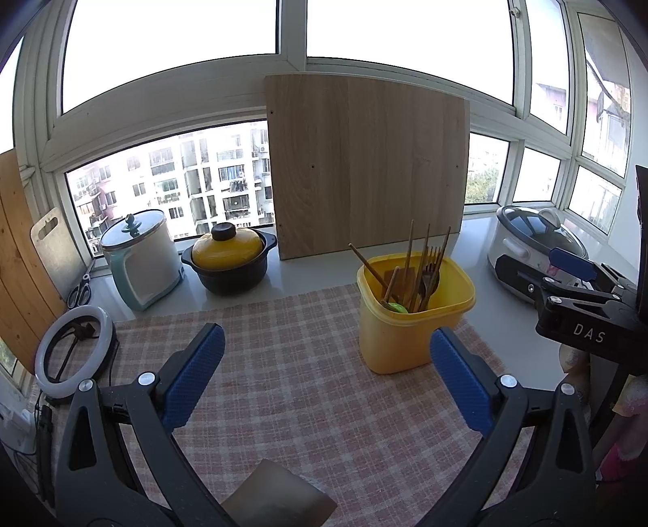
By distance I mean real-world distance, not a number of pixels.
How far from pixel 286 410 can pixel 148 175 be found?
0.609m

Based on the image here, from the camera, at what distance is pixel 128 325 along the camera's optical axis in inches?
14.67

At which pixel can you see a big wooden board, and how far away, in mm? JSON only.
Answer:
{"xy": [365, 166], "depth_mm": 537}

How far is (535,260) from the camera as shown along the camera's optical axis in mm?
372

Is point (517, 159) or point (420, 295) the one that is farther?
point (517, 159)

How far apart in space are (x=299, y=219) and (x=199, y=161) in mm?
297

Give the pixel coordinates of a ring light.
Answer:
[75,345]

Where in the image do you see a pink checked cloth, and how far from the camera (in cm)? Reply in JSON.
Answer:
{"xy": [284, 365], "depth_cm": 34.3}

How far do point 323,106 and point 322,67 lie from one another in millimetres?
135

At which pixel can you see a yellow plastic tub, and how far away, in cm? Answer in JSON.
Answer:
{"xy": [409, 337], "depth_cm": 26.6}

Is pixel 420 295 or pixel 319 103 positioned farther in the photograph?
pixel 319 103

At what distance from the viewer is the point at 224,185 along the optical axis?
585 mm

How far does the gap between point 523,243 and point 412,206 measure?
30.5 centimetres

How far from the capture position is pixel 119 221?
1.430 ft

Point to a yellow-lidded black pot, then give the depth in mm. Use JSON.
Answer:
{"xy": [229, 260], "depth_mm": 433}

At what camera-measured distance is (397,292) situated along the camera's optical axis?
1.141ft

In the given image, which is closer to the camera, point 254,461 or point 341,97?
point 254,461

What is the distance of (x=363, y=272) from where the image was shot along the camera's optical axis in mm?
304

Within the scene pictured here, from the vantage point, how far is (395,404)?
28.7cm

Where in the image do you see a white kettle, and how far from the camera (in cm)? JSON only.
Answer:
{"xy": [140, 260], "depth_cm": 38.0}

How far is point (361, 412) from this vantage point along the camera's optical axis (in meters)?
0.281

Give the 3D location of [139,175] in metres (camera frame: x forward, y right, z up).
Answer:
(0.486, -0.473, 0.205)

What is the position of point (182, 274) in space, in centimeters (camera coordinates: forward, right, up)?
(51.2, -32.9, -4.2)
